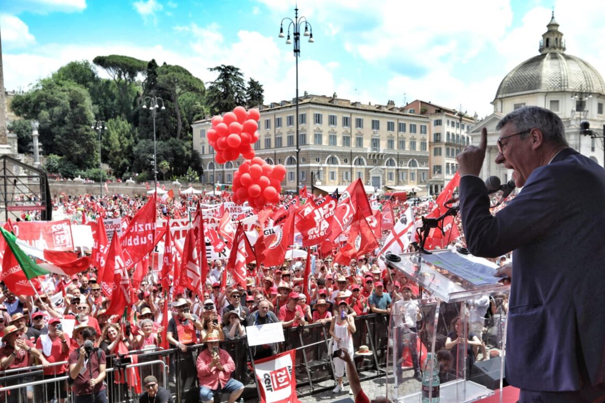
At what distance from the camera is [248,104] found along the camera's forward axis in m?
77.4

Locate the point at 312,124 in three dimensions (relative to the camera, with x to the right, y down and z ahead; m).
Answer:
(1.36, -10.05, 67.75)

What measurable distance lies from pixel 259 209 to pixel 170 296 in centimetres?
626

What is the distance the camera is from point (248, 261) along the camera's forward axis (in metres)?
10.7

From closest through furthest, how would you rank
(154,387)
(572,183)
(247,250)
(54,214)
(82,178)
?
(572,183)
(154,387)
(247,250)
(54,214)
(82,178)

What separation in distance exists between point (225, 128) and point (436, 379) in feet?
40.3

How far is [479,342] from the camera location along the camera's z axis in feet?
11.1

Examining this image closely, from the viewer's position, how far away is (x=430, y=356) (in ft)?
9.53

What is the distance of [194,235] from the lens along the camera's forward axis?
9469mm

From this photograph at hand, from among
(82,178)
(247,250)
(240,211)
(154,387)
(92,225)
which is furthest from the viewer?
(82,178)

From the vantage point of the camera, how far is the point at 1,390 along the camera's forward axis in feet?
20.2

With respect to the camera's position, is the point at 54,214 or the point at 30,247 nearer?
the point at 30,247

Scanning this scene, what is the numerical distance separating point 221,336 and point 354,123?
66.9 metres

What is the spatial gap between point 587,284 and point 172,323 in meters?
7.03

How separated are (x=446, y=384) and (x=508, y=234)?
1.48 meters

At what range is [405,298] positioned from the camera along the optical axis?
3.31 metres

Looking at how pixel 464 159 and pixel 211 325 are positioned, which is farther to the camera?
pixel 211 325

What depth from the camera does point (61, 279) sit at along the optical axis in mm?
11172

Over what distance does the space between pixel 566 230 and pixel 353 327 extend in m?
6.83

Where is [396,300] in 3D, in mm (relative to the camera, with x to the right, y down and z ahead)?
(568, 595, 3137)

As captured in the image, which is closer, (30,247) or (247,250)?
(30,247)

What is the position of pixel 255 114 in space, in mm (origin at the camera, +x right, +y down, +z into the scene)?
(-1335, -2498, 14922)

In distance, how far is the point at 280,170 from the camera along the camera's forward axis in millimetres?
16062
